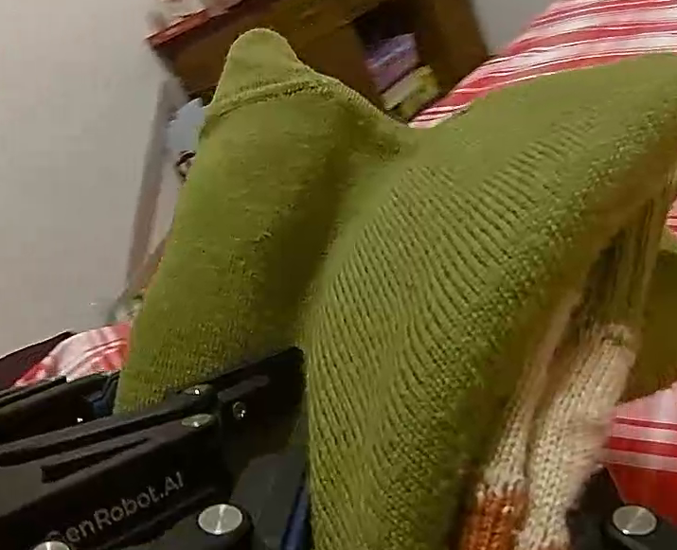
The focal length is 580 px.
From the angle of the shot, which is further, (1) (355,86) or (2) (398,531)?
(1) (355,86)

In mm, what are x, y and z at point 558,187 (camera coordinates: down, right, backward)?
(-12, 31, -77)

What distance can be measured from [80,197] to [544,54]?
144.2 centimetres

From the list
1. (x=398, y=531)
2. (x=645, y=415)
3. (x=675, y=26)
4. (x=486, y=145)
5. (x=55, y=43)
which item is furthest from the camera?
(x=55, y=43)

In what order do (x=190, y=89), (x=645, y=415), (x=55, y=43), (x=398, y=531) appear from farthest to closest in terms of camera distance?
(x=190, y=89), (x=55, y=43), (x=645, y=415), (x=398, y=531)

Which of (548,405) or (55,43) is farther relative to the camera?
(55,43)

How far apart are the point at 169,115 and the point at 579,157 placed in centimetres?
195.3

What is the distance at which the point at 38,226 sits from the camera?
1554mm

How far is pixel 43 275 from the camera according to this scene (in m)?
1.57

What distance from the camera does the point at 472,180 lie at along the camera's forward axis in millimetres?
89

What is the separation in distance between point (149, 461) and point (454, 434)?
73mm

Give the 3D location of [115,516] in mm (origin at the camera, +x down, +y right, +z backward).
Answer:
(50, -48, -108)

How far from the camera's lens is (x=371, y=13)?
194.6 cm

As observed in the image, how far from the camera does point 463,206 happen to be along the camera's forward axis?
86mm

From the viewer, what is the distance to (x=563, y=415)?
79 millimetres

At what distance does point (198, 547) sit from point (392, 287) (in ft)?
0.16

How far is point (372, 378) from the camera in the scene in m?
0.08

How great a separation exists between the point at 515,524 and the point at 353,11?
6.135 ft

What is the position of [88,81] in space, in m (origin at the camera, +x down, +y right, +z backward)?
(-0.585, -0.794, -1.629)

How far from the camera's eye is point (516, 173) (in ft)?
0.27

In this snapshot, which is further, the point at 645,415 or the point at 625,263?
the point at 645,415

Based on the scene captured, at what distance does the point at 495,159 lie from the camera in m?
0.09

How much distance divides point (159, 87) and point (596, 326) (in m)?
1.96
